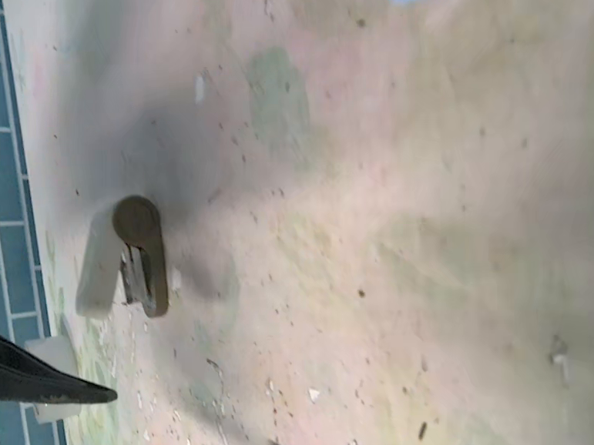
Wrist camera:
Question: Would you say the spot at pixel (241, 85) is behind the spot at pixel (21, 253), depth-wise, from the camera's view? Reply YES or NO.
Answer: NO

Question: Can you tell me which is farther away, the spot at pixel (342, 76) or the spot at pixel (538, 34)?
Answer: Looks like the spot at pixel (342, 76).

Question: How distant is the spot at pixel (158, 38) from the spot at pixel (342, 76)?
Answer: They're about 15.1cm apart.

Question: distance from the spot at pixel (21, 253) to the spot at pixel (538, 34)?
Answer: About 78.0cm apart.

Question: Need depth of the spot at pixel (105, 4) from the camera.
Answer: Depth: 35.1cm.

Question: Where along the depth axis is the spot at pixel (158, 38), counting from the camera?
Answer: 28.0cm from the camera.

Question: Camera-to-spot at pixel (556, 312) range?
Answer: Somewhere near 11.1cm.

